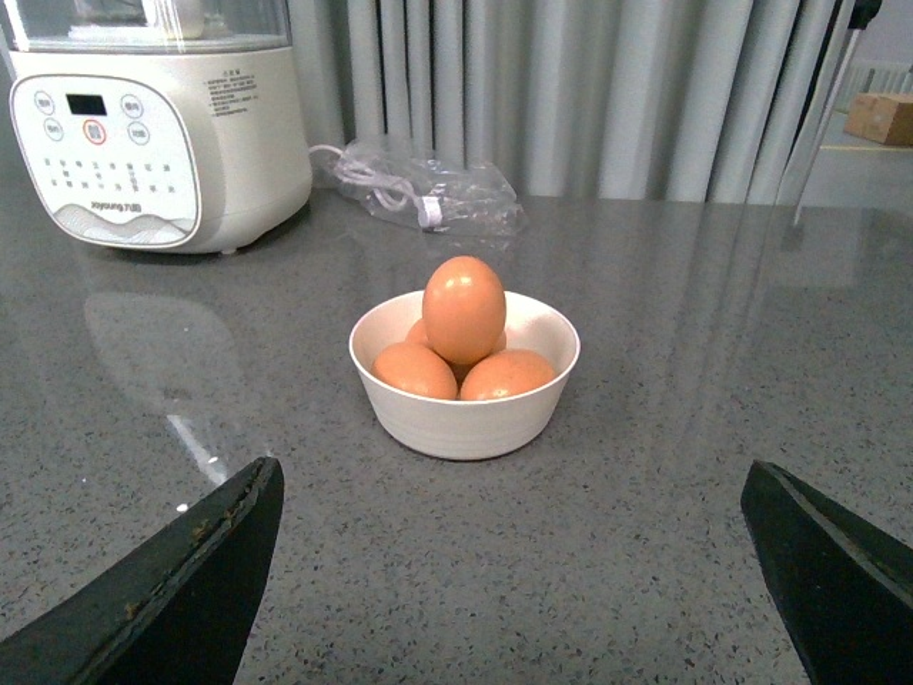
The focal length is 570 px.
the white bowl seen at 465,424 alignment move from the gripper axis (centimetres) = 0.5 to the left, then 9.0 down
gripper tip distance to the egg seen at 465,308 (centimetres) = 18.3
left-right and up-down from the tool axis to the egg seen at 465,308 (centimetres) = 0.5 to the left, then 5.3 down
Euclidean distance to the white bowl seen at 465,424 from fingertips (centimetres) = 15.9
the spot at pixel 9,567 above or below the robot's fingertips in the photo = below
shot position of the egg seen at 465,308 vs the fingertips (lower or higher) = higher
